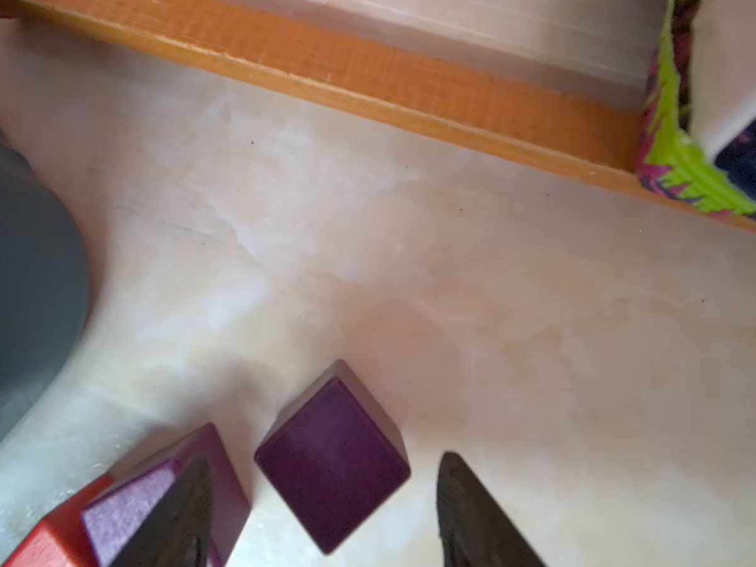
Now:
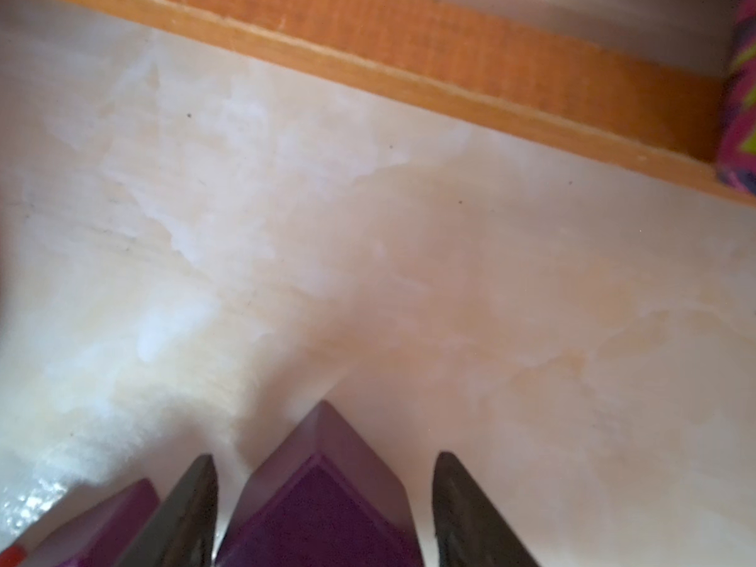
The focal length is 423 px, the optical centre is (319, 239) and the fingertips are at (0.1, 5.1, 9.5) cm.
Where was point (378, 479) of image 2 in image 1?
[381, 415]
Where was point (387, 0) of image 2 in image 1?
[403, 60]
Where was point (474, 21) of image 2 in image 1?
[467, 74]
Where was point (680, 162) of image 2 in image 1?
[620, 175]
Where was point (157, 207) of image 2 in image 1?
[226, 211]
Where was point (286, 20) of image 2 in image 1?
[331, 75]
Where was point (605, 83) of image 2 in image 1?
[563, 118]
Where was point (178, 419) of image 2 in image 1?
[238, 376]
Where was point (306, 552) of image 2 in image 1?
[323, 449]
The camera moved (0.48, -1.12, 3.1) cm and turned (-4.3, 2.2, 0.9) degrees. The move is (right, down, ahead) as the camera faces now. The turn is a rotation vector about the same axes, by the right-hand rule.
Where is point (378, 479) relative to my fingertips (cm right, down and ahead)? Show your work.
In image 1: (381, 415)
Lens distortion: small
Without the rotation = (381, 415) rotated by (4.3, -2.2, -0.9) degrees = (365, 377)
Disparity in y = 377 − 479 = -102 px
Pixels from centre = 377 − 239 = 138 px
Depth = (focal length × move down − pixels from centre × move ahead) / disparity = (423 × (-1.12) − 138 × 3.1) / (-102) = (-473.76 − 427.8) / (-102) = -901.56 / (-102) = 8.8 cm
Right of the camera ≈ 1.2 cm
Down from the camera ≈ 4.7 cm
Offset = (right, down, depth) − fingertips = (1.2, 4.7, 8.8) − (0.1, 5.1, 9.5) = (1.1, -0.4, -0.7) cm
Between the fingers? yes
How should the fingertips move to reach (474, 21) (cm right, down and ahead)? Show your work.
In image 1: (467, 74)
Lens distortion: small
Without the rotation = (467, 74) rotated by (4.3, -2.2, -0.9) degrees = (451, 36)
Disparity in x = 451 − 474 = -23 px
Pixels from centre = 451 − 319 = 132 px
Depth = (focal length × move right − pixels from centre × move ahead) / disparity = (423 × 0.48 − 132 × 3.1) / (-23) = (203.04 − 409.2) / (-23) = -206.16 / (-23) = 9.0 cm
Right of the camera ≈ 3.3 cm
Down from the camera ≈ -4.3 cm
Offset = (right, down, depth) − fingertips = (3.3, -4.3, 9.0) − (0.1, 5.1, 9.5) = (3.2, -9.4, -0.5) cm
Between the fingers? no
